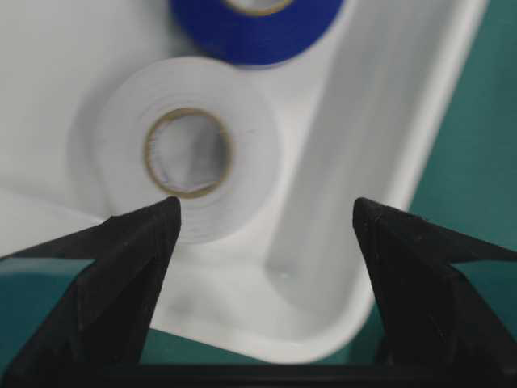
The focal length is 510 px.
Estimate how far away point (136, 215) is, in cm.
14.4
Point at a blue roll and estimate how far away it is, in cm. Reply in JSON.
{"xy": [239, 36], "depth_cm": 20.5}
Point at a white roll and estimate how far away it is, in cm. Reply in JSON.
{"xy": [157, 147], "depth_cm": 22.2}
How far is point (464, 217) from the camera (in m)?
0.236
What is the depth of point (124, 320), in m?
0.131
